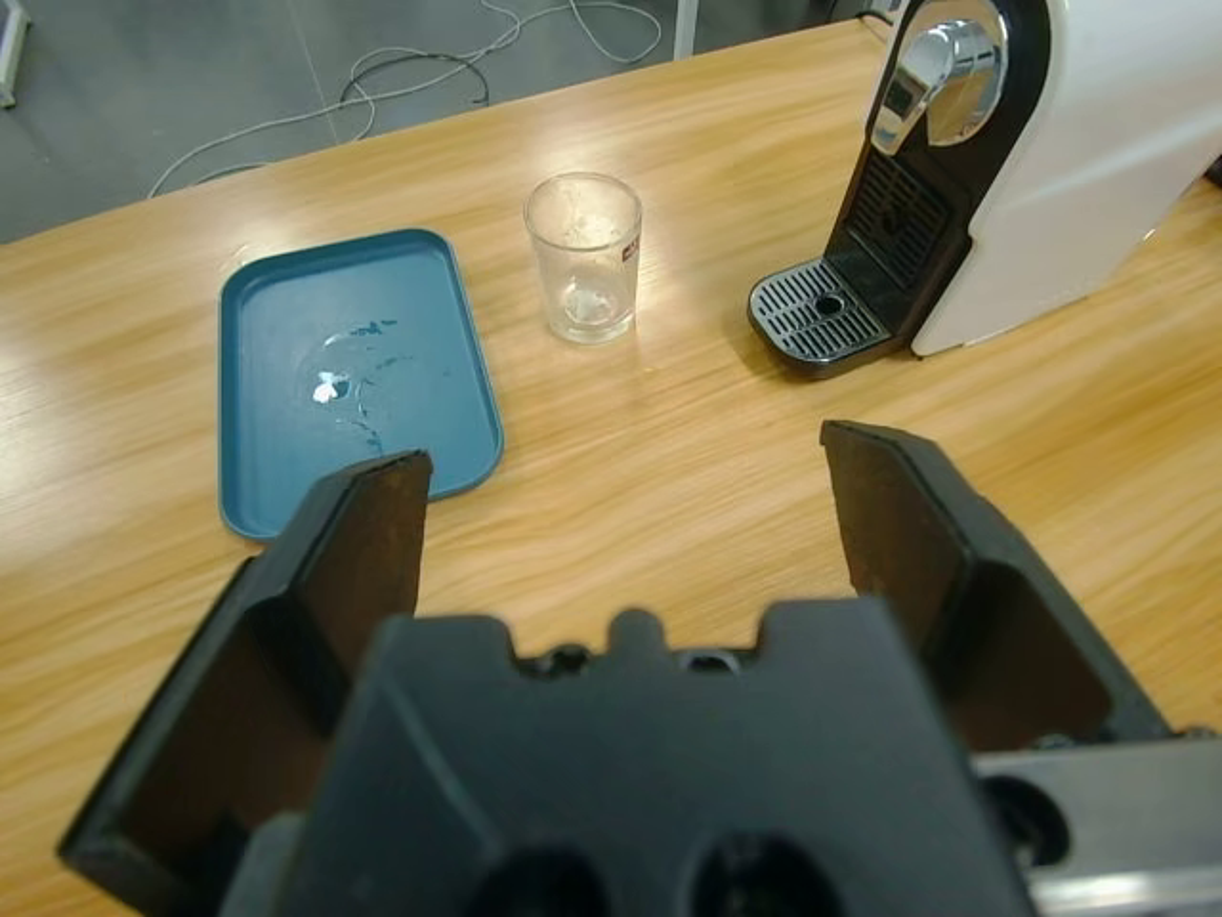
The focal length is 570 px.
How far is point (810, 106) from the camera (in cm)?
53.6
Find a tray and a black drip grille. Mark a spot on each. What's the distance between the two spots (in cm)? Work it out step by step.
Tray: pixel (350, 344), depth ~ 40.2 cm
Black drip grille: pixel (898, 218), depth ~ 33.3 cm
Gap in the image plane ~ 36.0 cm
Depth gap = 40.2 - 33.3 = 6.9 cm
Straight-line distance = sqrt(gap in the image plane**2 + depth gap**2) = sqrt(36.0**2 + 6.9**2) = 36.7 cm
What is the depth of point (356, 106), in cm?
179.0
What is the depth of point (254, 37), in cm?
200.4
